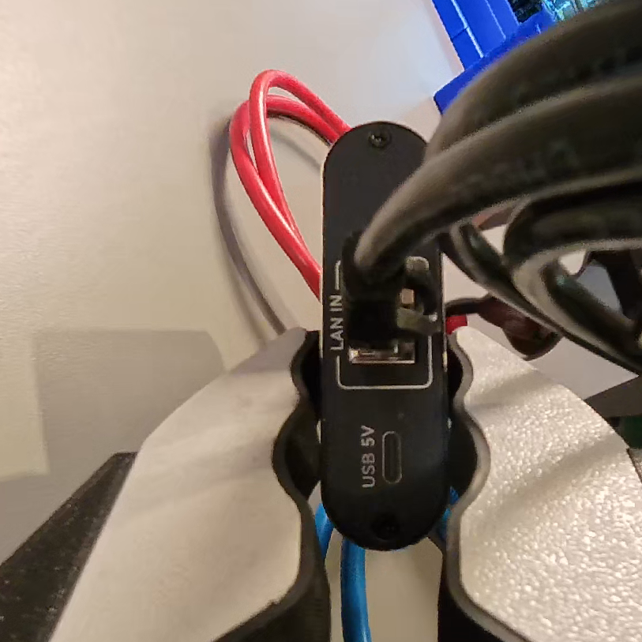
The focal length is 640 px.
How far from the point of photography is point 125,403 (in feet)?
0.49

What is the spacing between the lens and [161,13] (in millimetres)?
238

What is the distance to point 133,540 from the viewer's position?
79 mm

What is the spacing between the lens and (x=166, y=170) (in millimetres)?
201

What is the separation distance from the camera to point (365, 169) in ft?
0.39

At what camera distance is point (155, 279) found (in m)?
0.18

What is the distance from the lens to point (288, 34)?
327 millimetres

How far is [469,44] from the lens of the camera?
2.313 feet

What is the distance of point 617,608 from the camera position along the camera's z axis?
0.212ft
